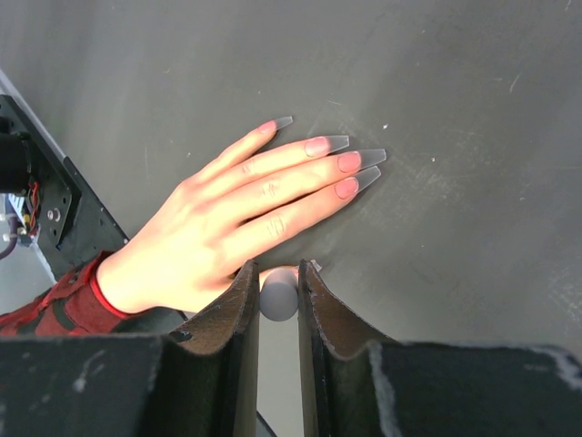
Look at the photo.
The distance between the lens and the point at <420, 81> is 162 mm.
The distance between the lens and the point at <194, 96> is 246 mm.
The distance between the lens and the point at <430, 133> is 162 mm.
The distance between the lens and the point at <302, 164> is 189 mm.
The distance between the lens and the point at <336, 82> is 186 mm.
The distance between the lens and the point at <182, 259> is 210 mm.
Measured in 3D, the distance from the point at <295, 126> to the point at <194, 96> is 88 mm.
